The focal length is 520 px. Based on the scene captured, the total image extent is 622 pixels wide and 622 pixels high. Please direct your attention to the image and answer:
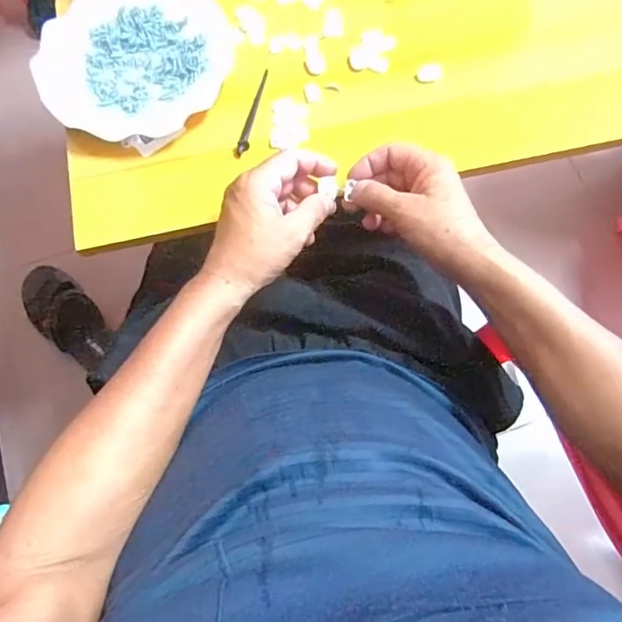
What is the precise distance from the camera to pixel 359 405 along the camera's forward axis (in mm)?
350

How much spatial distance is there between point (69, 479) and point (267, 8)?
485mm

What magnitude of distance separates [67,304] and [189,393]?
23.84 inches

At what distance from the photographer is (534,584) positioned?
22.7 cm

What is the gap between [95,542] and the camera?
0.33m

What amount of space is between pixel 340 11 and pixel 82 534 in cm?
52.6

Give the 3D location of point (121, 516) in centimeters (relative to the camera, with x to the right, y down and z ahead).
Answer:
(-12.6, 13.6, 34.2)

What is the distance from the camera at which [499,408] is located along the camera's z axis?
0.49 m

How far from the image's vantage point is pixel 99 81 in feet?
1.70

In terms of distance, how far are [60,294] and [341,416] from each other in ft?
2.38

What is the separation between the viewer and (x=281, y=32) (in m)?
0.54

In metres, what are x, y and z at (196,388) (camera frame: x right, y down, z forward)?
(-0.086, 0.059, 0.392)

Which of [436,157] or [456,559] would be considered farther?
[436,157]

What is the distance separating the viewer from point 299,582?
9.28 inches

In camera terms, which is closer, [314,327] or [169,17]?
[314,327]

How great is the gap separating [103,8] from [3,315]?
0.66 metres

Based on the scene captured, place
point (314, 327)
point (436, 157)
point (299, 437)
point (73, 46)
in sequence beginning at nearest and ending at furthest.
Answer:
1. point (299, 437)
2. point (436, 157)
3. point (314, 327)
4. point (73, 46)

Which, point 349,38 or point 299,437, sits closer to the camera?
point 299,437

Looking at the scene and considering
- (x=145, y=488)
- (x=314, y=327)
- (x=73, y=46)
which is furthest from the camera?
(x=73, y=46)

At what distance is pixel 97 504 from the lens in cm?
32.7

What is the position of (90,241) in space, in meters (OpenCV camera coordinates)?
(-0.195, -0.061, 0.469)

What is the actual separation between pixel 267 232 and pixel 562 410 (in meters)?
0.26

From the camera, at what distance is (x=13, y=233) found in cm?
102.9
